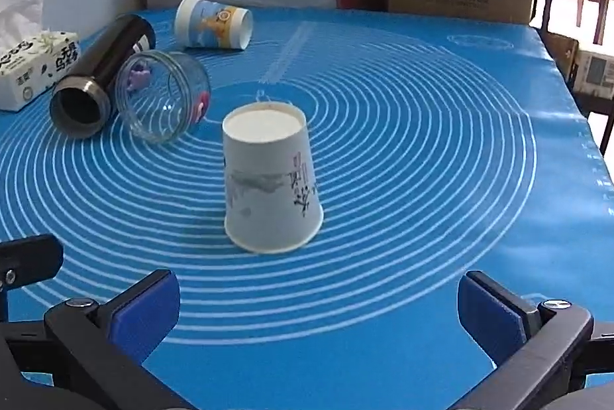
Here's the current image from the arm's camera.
**Question:** The white paper cup located at (275, 213): how wide (cm)? Return JSON.
**Answer:** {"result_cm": 5.5}

**Question:** camera to the white paper cup located at (275, 213) distance pls
Measure in cm. Return JSON.
**Answer:** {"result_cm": 30.2}

**Question:** how long is the white paper cup located at (275, 213)
Measure in cm. Return JSON.
**Answer:** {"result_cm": 9.7}

